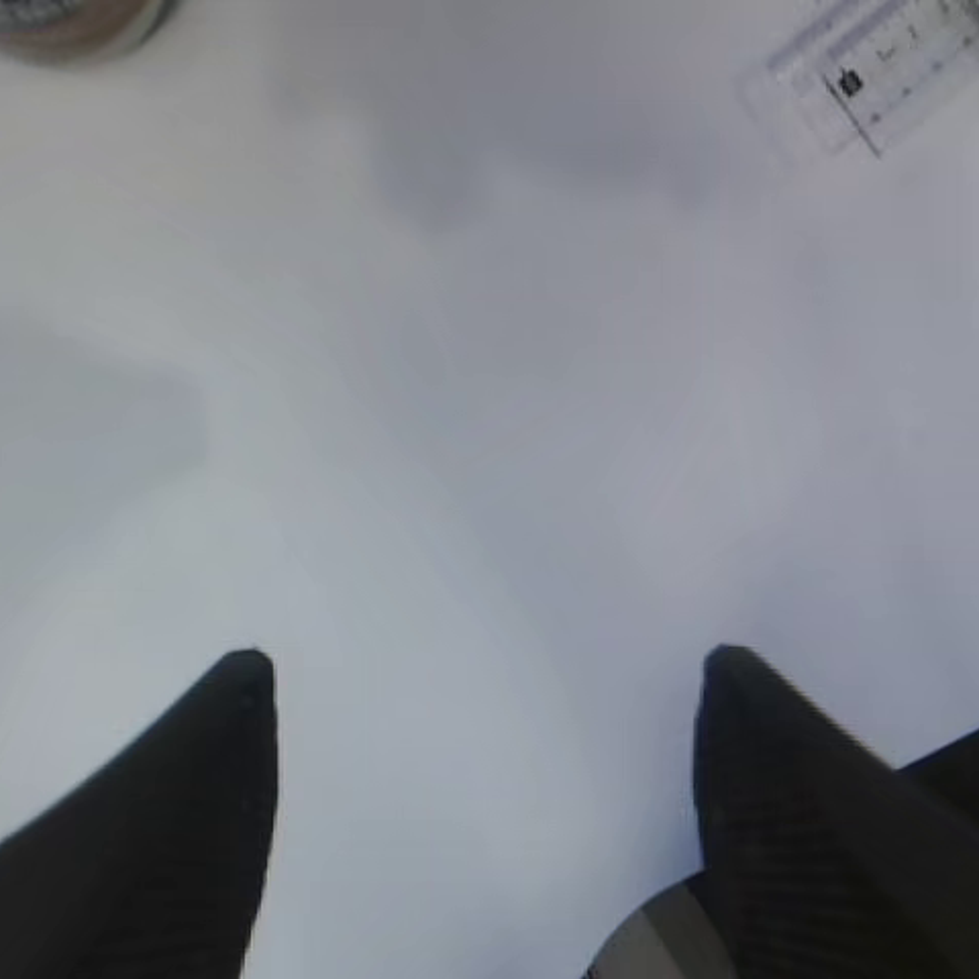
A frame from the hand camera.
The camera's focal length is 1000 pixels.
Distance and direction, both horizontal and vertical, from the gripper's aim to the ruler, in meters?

Right by 0.100 meters, up by 0.073 meters.

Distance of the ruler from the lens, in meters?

0.260 meters.

